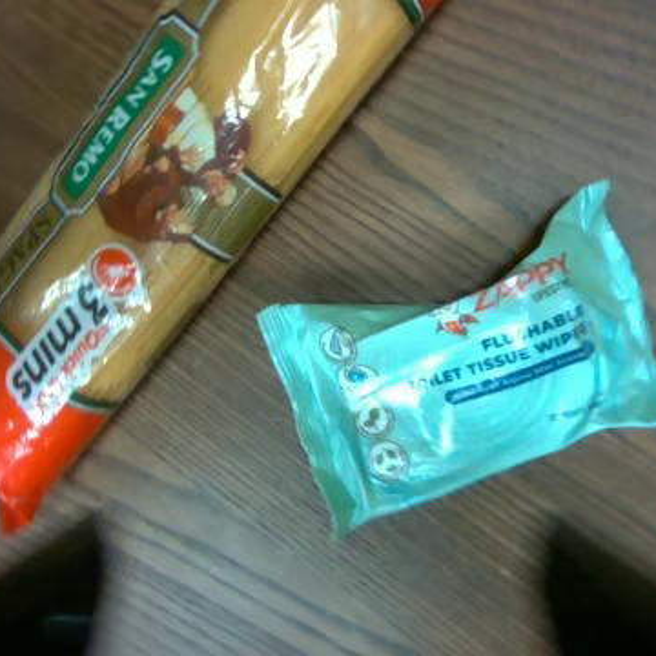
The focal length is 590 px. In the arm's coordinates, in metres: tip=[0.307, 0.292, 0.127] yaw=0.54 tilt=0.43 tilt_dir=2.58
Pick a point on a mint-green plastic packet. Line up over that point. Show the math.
Mint-green plastic packet: at (441, 392)
Going straight down, the gripper lands at: (384, 415)
Gap right in the picture ~ 0.018 m
Gap up in the picture ~ 0.009 m
Picture right, in the arm's axes = (cos(yaw), sin(yaw)) = (cos(0.54), sin(0.54)) = (0.858, 0.514)
Picture up, in the arm's axes = (-sin(yaw), cos(yaw)) = (-0.514, 0.858)
Move = gap right * picture right + gap up * picture up = 0.018 * (0.858, 0.514) + 0.009 * (-0.514, 0.858) = (0.011, 0.017) m
New position = tip + move = (0.307, 0.292) + (0.011, 0.017) = (0.318, 0.309) m
Distance to move = sqrt(0.011**2 + 0.017**2) = 0.02025 m
Lined up before moving (within 0.02 m)? 0.02025 >= 0.02, so no
